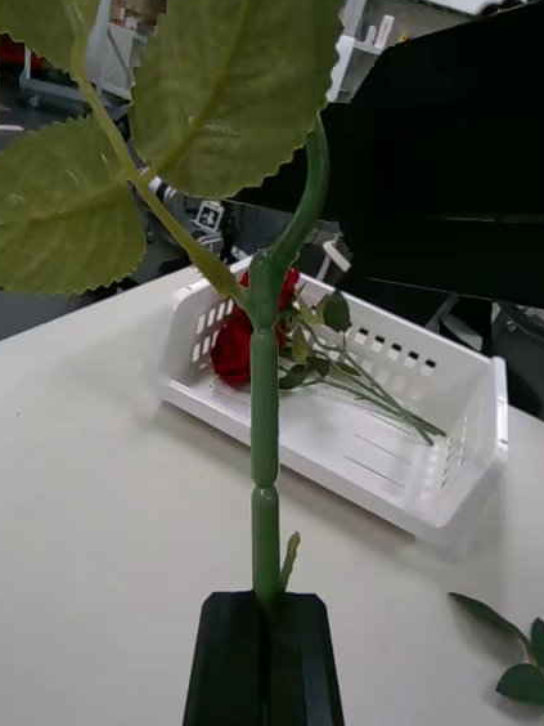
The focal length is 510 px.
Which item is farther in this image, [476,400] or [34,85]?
[34,85]

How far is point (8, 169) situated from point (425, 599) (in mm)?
475

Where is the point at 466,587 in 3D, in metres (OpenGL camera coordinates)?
(0.182, -0.211, -0.475)

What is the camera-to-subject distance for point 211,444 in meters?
0.535

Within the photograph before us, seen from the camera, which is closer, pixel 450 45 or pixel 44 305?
pixel 450 45

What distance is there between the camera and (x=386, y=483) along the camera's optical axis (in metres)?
0.552

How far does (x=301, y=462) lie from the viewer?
504mm

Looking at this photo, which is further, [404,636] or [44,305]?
[44,305]

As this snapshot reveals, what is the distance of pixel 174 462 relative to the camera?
496mm

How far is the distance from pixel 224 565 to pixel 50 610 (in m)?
0.134

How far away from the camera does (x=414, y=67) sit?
131 mm

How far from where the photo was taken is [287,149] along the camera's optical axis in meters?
0.081

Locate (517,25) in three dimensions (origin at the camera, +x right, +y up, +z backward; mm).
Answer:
(55, 76, -112)

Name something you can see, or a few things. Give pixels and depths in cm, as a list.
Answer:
- white slotted plastic tray (458, 484): 51.0 cm

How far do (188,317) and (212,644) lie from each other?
1.596 feet

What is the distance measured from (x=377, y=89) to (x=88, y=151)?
9.1 centimetres

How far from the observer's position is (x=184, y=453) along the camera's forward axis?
1.674ft

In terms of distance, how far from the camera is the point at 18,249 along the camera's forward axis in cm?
8.4
